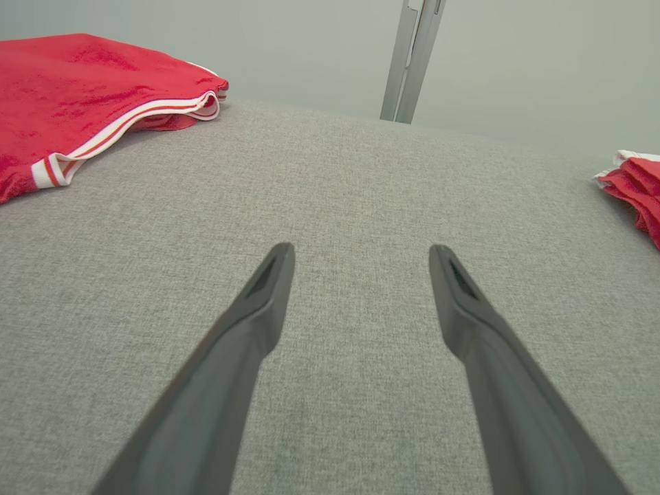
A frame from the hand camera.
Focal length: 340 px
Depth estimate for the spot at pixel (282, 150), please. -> In this image, the depth of the spot at pixel (282, 150) is roughly 31.3 cm.
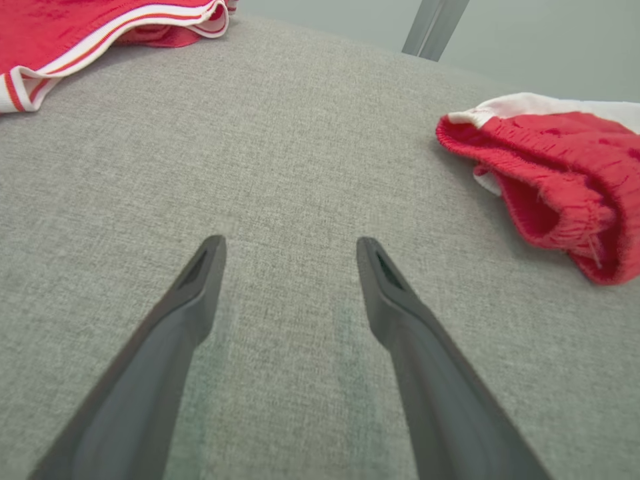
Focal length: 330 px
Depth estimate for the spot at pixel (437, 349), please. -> In this image, the depth of the spot at pixel (437, 349) is roughly 7.1 cm.
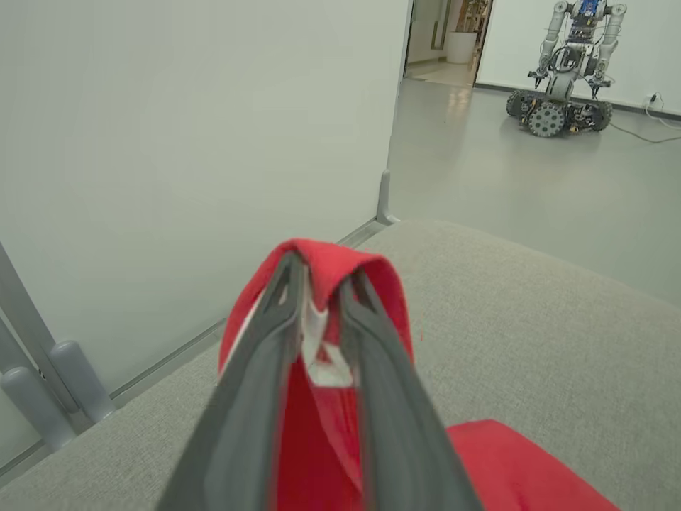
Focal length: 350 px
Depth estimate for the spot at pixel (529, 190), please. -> In this image, the depth of the spot at pixel (529, 190) is roughly 182.1 cm.
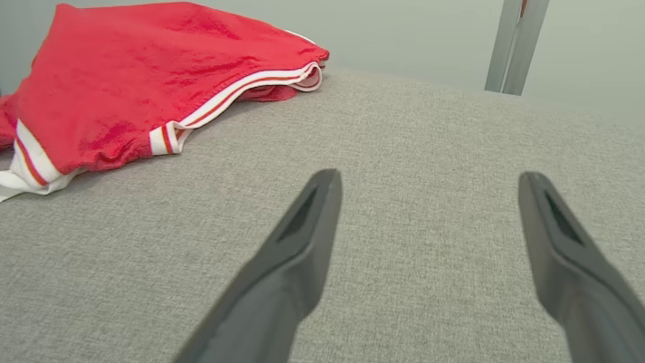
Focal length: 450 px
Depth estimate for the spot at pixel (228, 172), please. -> In this image, the depth of the spot at pixel (228, 172) is roughly 32.7 cm.
